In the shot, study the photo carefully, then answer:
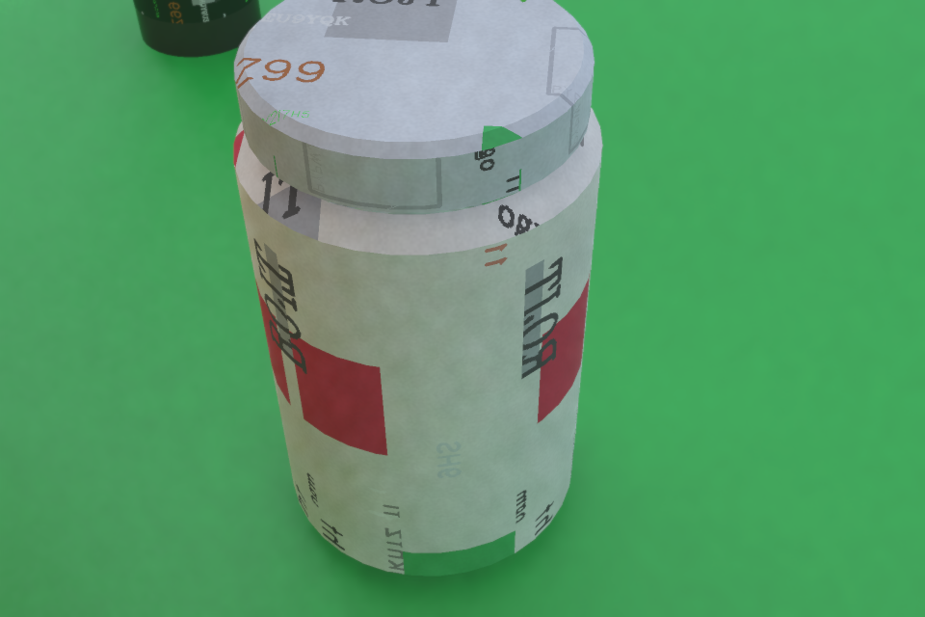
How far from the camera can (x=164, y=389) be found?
1.011 feet

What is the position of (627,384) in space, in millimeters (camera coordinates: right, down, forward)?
(46, 21, 308)

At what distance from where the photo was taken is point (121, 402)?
30.5 cm

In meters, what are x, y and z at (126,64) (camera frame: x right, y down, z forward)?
(-0.133, -0.097, 0.435)

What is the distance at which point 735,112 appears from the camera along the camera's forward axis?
1.333ft

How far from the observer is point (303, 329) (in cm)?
21.2

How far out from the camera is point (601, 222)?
0.360 meters

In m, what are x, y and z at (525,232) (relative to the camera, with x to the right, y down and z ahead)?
(0.011, -0.013, 0.193)

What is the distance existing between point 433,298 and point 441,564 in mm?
84

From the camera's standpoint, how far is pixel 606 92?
0.417 metres

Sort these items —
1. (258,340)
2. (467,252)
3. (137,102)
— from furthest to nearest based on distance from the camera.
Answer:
(137,102) → (258,340) → (467,252)

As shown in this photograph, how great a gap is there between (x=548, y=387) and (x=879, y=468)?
0.110m

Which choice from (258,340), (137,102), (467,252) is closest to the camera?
(467,252)

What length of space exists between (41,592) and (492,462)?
116mm

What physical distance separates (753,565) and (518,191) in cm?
12.7

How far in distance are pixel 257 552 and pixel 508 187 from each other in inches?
5.03

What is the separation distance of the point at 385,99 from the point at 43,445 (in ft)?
0.532

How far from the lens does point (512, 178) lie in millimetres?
187

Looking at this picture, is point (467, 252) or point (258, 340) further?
point (258, 340)

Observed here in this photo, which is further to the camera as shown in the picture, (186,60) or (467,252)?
(186,60)

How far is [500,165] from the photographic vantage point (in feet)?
0.603

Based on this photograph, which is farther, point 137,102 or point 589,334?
point 137,102

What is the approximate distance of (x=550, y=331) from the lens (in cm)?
21.7
